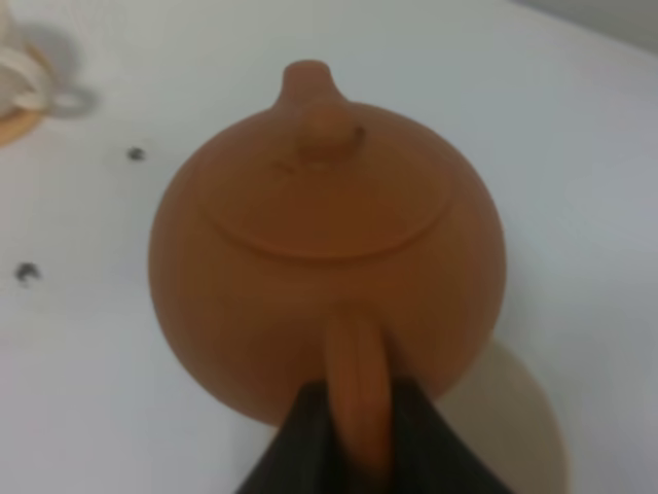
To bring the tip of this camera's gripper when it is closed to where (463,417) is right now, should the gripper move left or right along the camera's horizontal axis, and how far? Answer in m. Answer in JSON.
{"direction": "right", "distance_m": 0.048}

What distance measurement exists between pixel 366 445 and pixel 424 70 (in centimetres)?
27.4

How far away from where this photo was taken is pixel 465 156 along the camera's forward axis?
30.7 centimetres

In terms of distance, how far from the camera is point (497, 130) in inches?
12.63

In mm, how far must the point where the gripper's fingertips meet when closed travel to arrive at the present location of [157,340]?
145

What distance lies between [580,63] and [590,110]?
1.37 inches

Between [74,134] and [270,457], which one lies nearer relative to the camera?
[270,457]

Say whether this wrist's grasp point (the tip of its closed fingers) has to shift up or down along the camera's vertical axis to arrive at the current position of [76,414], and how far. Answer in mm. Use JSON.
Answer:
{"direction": "down", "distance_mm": 30}

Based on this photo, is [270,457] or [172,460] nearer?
[270,457]

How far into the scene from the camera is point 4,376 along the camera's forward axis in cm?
23.3

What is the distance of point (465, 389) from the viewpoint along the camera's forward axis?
0.820 ft

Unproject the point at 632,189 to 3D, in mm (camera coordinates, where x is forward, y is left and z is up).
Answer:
(311, -148, 29)

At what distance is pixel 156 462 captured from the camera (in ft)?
0.738

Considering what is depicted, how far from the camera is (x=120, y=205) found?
0.275 meters

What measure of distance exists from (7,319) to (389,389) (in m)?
0.198

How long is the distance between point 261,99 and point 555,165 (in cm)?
15.0

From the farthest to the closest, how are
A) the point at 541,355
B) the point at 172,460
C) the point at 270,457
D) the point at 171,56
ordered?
the point at 171,56, the point at 541,355, the point at 172,460, the point at 270,457

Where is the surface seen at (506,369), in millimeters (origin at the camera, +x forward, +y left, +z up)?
(256, -71, -50)

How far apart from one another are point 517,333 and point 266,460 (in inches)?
7.71

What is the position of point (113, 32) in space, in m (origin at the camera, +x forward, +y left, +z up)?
(0.325, 0.112, 0.111)

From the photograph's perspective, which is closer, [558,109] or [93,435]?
[93,435]

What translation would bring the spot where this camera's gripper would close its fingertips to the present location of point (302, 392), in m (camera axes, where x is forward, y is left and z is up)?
(-0.011, 0.008, 0.005)

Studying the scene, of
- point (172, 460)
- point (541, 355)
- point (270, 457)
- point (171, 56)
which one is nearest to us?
point (270, 457)

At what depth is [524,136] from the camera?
32.1cm

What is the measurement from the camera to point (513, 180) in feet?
1.002

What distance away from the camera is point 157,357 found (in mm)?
243

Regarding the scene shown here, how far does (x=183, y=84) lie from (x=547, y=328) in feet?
0.678
